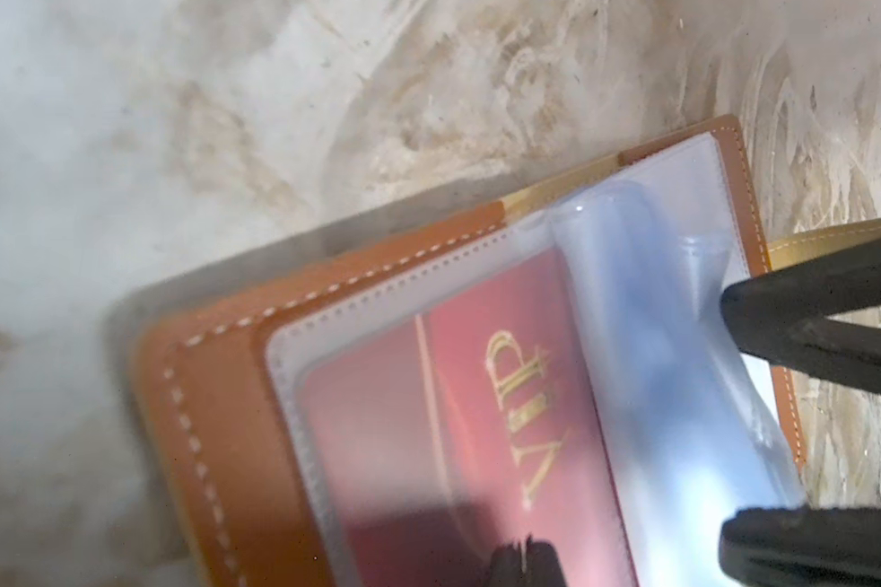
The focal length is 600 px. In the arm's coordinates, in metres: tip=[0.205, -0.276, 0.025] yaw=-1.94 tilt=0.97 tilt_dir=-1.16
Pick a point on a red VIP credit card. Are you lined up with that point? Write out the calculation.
Red VIP credit card: at (452, 416)
Spot straight below the gripper: (468, 555)
Offset right in the image ≈ -0.010 m
Offset up in the image ≈ 0.023 m
Image right, in the arm's axes = (cos(yaw), sin(yaw)) = (cos(-1.94), sin(-1.94)) = (-0.361, -0.933)
Image up, in the arm's axes = (-sin(yaw), cos(yaw)) = (0.933, -0.361)
Move = offset right × image right + offset up × image up = -0.010 × (-0.361, -0.933) + 0.023 × (0.933, -0.361) = (0.025, 0.001) m
New position = tip + move = (0.205, -0.276) + (0.025, 0.001) = (0.230, -0.275) m
Distance to move = √(0.025² + 0.001²) = 0.025 m
Lined up (within 0.02 m)? 0.025 ≥ 0.02, so no
